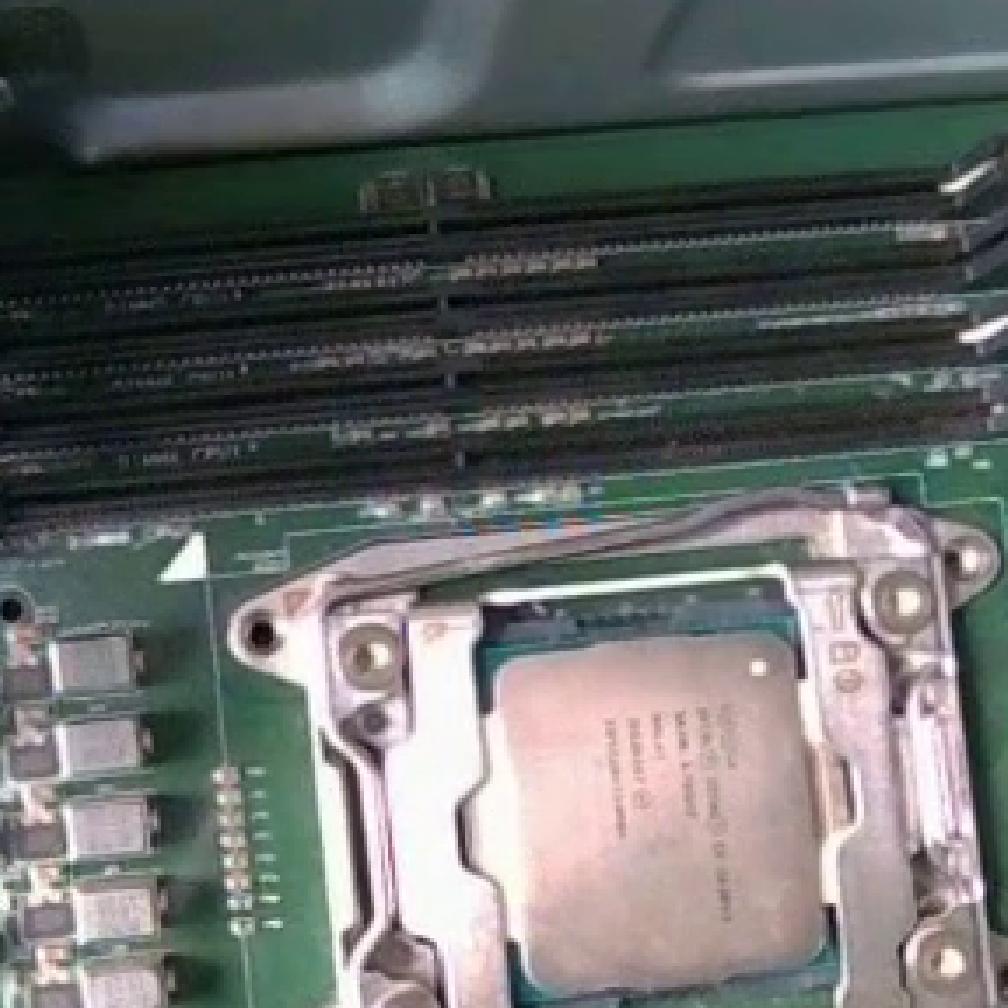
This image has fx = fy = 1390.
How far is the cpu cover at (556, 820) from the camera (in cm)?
18.0
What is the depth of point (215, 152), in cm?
18.7
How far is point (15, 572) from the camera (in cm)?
18.0
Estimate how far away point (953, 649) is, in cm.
18.4
